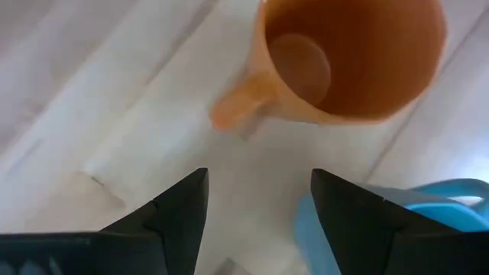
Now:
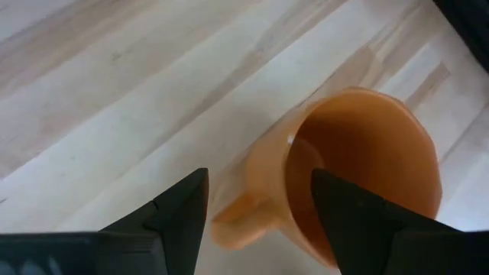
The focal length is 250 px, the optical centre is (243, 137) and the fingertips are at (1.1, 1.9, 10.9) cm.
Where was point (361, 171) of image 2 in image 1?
[362, 49]
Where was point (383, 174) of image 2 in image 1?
[383, 42]
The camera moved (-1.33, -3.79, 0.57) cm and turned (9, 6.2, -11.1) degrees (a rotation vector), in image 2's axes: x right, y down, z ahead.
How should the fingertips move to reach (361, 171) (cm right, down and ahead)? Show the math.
Match in image 1: (362, 49)
Lens distortion: small
With the camera's turn undone = (362, 49) rotated by (-9, -6.2, 11.1) degrees = (337, 114)
Parallax in y = 114 - 171 = -57 px
Pixels from centre = 114 - 137 = -23 px
Depth = (focal length * move down - pixels from centre * move ahead) / parallax = (250 * (-3.79) - (-23) * 0.57) / (-57) = (-947.5 - (-13.11)) / (-57) = -934.39 / (-57) = 16.4 cm
Right of the camera = (x - centre x) * depth / focal length = (361 - 243) * 16.4 / 250 = 7.7 cm
Down from the camera = (y - centre y) * depth / focal length = (171 - 137) * 16.4 / 250 = 2.2 cm
Offset = (right, down, depth) - fingertips = (7.7, 2.2, 16.4) - (1.1, 1.9, 10.9) = (6.6, 0.3, 5.5) cm
Between the fingers? no
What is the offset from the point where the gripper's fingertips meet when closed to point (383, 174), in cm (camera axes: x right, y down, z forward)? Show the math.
Match in image 1: (383, 42)
Lens distortion: small
With the camera's turn undone = (383, 42) rotated by (-9, -6.2, 11.1) degrees = (356, 112)
Parallax in y = 112 - 174 = -62 px
Pixels from centre = 112 - 137 = -25 px
Depth = (focal length * move down - pixels from centre * move ahead) / parallax = (250 * (-3.79) - (-25) * 0.57) / (-62) = (-947.5 - (-14.25)) / (-62) = -933.25 / (-62) = 15.1 cm
Right of the camera = (x - centre x) * depth / focal length = (383 - 243) * 15.1 / 250 = 8.5 cm
Down from the camera = (y - centre y) * depth / focal length = (174 - 137) * 15.1 / 250 = 2.2 cm
Offset = (right, down, depth) - fingertips = (8.5, 2.2, 15.1) - (1.1, 1.9, 10.9) = (7.4, 0.3, 4.2) cm
Between the fingers? no
